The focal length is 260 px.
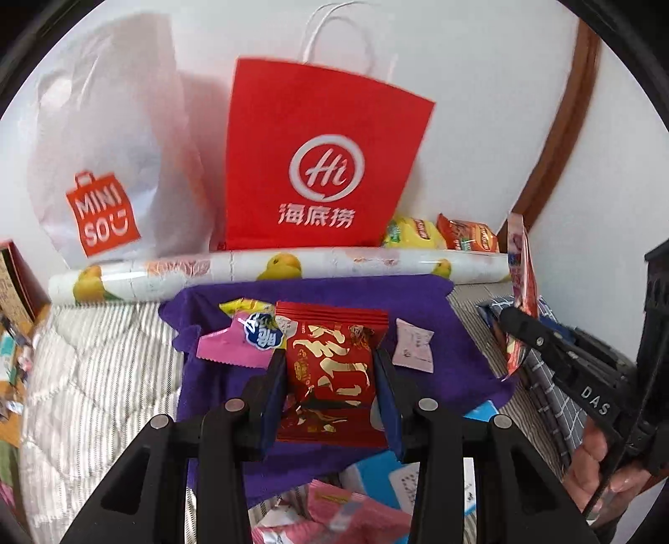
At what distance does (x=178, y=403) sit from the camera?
0.164m

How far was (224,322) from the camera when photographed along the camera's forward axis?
0.856ft

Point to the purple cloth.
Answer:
[439,309]

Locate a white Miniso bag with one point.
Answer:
[104, 167]

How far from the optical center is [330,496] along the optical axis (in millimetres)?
134

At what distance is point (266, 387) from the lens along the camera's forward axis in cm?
8.5

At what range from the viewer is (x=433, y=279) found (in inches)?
14.13

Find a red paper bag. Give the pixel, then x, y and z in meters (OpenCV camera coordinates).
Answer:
(317, 159), at (-0.013, -0.145, 0.257)

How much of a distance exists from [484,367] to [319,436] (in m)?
0.260

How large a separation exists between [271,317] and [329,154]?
184 millimetres

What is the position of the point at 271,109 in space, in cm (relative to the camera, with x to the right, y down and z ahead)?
(-5.7, -17.9, 20.2)

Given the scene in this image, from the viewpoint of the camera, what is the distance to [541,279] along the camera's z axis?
52.3 cm

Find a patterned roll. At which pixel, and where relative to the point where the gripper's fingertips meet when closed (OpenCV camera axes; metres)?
(292, 268), offset (-0.042, -0.061, 0.161)

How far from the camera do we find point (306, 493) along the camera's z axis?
17.0 centimetres

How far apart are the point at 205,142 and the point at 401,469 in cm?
43.3

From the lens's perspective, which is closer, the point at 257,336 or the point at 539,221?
the point at 257,336

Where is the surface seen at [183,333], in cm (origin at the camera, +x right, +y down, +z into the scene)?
(-13.9, 4.0, 21.3)

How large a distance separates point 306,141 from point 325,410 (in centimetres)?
25.1

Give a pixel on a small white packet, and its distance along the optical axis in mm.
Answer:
[414,344], 290 mm

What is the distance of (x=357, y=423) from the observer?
0.337ft

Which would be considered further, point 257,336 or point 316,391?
point 257,336

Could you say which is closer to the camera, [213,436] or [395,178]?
[213,436]
